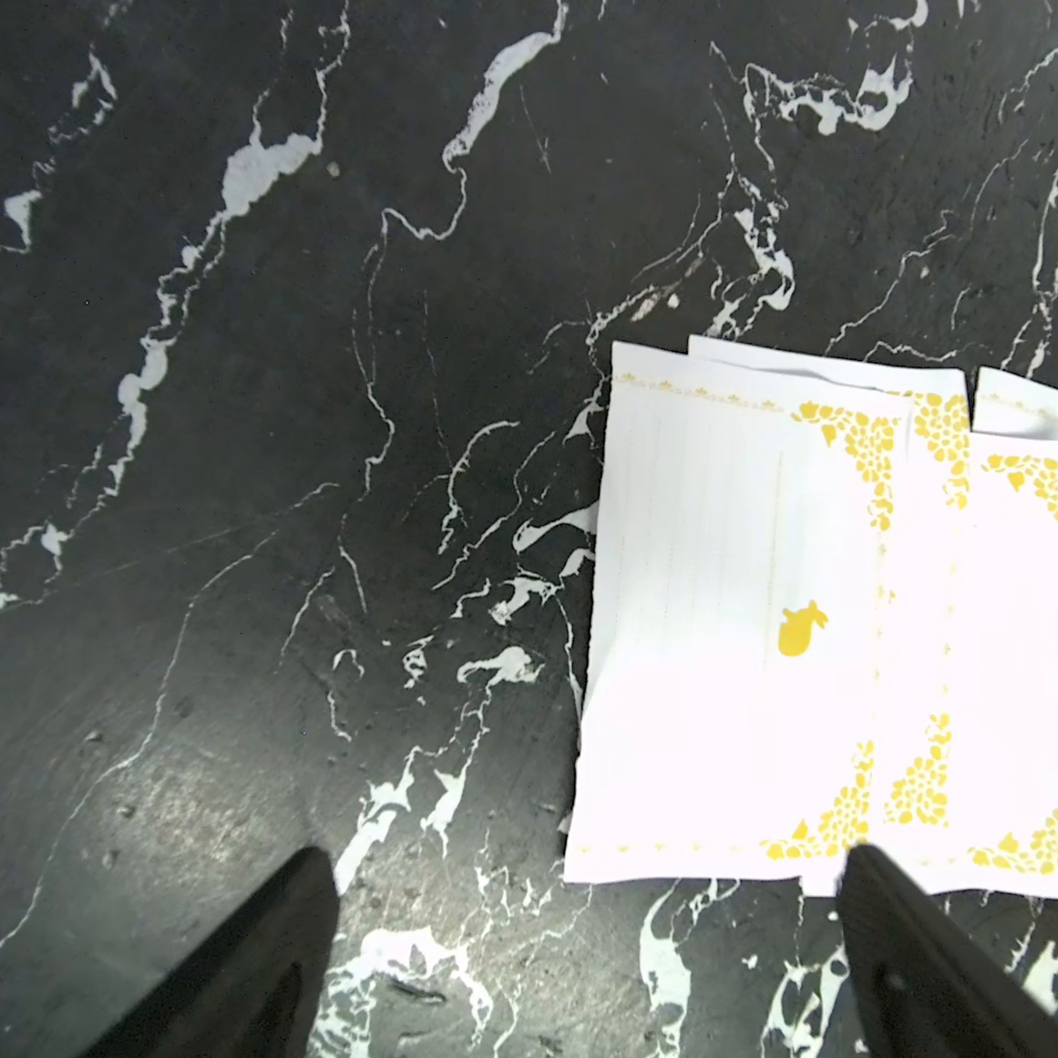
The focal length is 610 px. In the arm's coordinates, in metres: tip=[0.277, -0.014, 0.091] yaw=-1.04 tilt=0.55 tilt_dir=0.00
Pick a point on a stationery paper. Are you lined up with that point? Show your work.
Stationery paper: pixel (746, 503)
Where the gripper would land: (506, 725)
Gap right in the image: about 0.072 m
Gap up in the image: about 0.059 m
Image right, in the arm's axes = (cos(yaw), sin(yaw)) = (cos(-1.04), sin(-1.04)) = (0.506, -0.862)
Image up, in the arm's axes = (-sin(yaw), cos(yaw)) = (0.862, 0.506)
Move = gap right * image right + gap up * image up = 0.072 * (0.506, -0.862) + 0.059 * (0.862, 0.506) = (0.087, -0.032) m
New position = tip + move = (0.277, -0.014) + (0.087, -0.032) = (0.364, -0.046) m
Distance to move = sqrt(0.087^2 + (-0.032)^2) = 0.093 m
Lined up (within 0.02 m)? 0.093 >= 0.02, so no
